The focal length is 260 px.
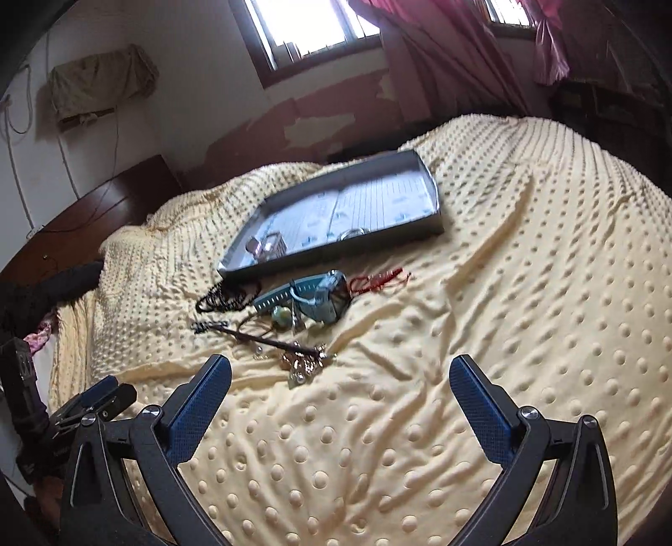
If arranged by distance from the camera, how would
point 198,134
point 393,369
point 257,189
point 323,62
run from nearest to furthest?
point 393,369
point 257,189
point 323,62
point 198,134

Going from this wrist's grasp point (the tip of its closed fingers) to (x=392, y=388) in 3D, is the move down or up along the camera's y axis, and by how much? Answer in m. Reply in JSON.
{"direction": "down", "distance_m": 0.035}

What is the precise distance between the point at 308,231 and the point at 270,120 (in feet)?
3.680

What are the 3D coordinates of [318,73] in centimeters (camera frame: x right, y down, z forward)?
(-9.1, -102.5, 94.9)

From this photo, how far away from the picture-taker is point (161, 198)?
1295 mm

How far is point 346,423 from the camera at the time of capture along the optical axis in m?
0.152

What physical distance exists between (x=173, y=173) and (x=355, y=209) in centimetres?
169.4

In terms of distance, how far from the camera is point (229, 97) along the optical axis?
1073 mm

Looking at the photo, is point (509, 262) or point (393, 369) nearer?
point (393, 369)

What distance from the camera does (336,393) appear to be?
0.560 ft

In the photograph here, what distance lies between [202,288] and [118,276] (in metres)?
0.505

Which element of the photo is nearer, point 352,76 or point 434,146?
point 434,146

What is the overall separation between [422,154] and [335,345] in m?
0.430

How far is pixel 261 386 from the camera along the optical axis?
7.87 inches

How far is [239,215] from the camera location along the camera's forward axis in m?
0.572

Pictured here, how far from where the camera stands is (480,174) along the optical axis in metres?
0.324

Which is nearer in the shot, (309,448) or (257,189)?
(309,448)

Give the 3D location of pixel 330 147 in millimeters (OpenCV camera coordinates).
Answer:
(-38, -701, 1204)

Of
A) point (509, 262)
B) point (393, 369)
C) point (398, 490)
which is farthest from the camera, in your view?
point (509, 262)

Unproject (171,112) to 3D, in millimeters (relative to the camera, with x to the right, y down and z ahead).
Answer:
(-1074, -1104, 1133)

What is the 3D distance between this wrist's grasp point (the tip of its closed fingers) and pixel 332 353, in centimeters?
8.1

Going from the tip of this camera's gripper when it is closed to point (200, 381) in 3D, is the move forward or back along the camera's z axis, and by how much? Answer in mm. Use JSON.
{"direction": "back", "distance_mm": 46}

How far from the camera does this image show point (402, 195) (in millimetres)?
381

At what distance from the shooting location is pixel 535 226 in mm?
212

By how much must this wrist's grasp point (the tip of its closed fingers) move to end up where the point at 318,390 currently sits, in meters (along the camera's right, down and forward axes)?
(-0.015, 0.042, 0.048)

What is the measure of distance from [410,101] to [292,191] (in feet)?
2.765

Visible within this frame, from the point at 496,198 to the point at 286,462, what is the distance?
36.2 centimetres
